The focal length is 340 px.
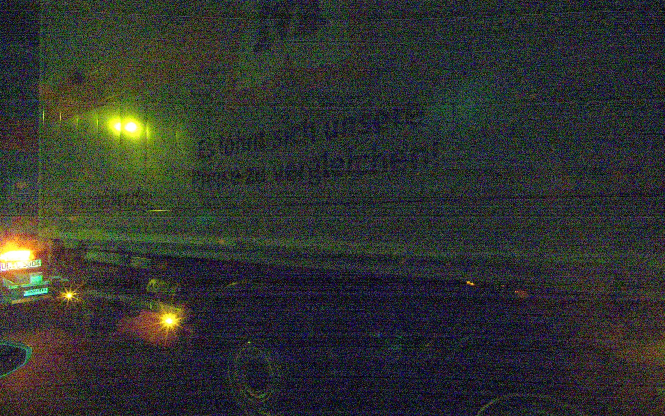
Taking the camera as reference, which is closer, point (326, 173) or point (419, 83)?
point (419, 83)

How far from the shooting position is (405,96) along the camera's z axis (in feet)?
4.95

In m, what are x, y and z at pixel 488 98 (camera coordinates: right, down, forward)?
(0.65, -0.46, 1.42)

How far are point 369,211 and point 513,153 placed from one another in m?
0.66

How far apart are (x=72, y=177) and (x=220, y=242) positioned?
7.87ft

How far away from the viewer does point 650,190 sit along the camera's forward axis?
3.79 feet

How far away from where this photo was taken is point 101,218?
3.17 metres

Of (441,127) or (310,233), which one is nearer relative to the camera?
(441,127)

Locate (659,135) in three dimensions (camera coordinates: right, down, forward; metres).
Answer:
(1.10, -0.26, 1.14)

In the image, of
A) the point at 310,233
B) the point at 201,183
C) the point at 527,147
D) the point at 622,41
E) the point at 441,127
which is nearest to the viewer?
the point at 622,41

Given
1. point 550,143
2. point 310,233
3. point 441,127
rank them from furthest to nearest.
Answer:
1. point 310,233
2. point 441,127
3. point 550,143

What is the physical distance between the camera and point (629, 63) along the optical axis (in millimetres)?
1084

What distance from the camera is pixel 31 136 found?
12.4 ft

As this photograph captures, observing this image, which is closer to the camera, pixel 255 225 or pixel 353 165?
pixel 353 165

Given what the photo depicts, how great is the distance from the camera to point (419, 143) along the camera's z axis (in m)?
1.55

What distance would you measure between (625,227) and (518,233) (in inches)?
12.0

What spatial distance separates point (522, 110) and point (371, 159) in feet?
2.12

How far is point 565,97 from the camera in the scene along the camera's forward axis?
1.30 meters

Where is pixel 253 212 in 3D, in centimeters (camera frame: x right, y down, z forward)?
(-49, -1, 212)

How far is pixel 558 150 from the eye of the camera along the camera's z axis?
51.4 inches

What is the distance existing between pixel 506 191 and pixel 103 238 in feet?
10.7

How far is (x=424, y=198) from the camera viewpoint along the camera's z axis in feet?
4.91

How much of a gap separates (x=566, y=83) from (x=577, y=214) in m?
0.44
